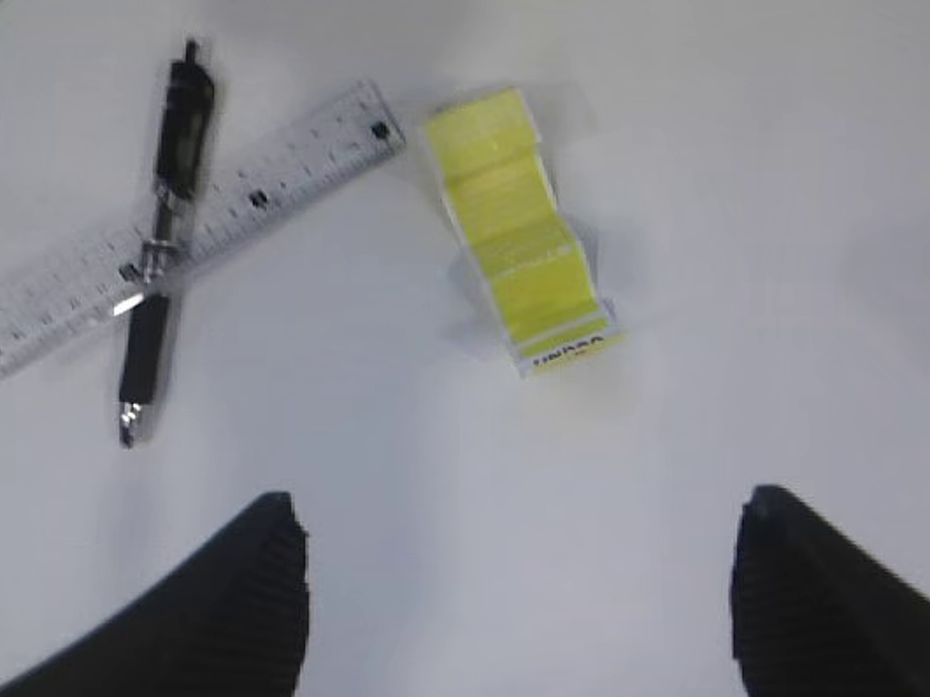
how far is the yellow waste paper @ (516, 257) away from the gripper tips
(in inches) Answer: 7.5
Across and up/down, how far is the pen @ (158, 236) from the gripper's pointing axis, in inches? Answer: left: 4.7, down: 0.8
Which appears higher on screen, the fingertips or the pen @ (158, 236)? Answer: the pen @ (158, 236)
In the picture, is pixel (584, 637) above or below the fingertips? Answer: below
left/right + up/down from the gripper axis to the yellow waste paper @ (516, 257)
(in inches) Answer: right: 0.2, down: 1.1
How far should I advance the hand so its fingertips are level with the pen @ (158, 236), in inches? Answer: 7.6
